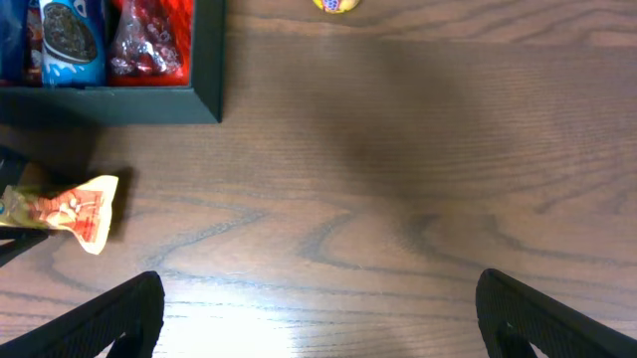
Determine the vertical component, in the gripper camera image, of the box at <103, 105>'s offset from the gripper's pointing line. In millimeters, please.
up: 17 millimeters
Quick one: in the hand's frame, is the blue mint packet at <74, 49> up or down from the tool line, and how far? In millimeters, please.
up: 59 millimeters
Which way should the end effector shift to line up with the blue mint packet at <74, 49>, left or right?
left
Quick check: fingertips to the box at <103, 105>, along the approach axis, how far? In millimeters, please.
184 millimeters
Is the blue mint packet at <74, 49> still farther away than 100 millimeters along the line the tool tip is pointing? Write 1 for yes and 0 for no.
1
What is the separation between the fingertips and the yellow packet at <76, 212>? In millimeters, please.
258 millimeters
hmm, the box at <103, 105>... left of my hand or right?
left
